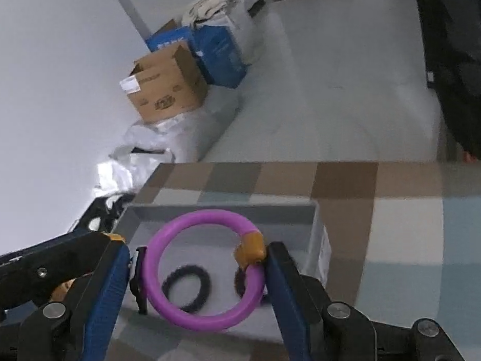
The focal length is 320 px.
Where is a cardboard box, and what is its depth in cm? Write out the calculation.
Position in the image: (165, 83)
Endpoints: (131, 101), (198, 68)
Apparent size = √((198 - 131)² + (101 - 68)²) = 75 px
Physical size ≈ 29.0 cm
Distance = focal length × physical size / apparent size = 320 × 29.0 / 75 = 123.7 cm
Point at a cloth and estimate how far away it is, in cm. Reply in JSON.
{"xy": [438, 241], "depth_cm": 18.4}
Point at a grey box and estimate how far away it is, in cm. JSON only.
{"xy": [208, 245], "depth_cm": 29.2}
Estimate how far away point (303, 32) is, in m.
1.584
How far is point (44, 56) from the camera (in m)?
0.982
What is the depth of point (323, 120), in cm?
100.7
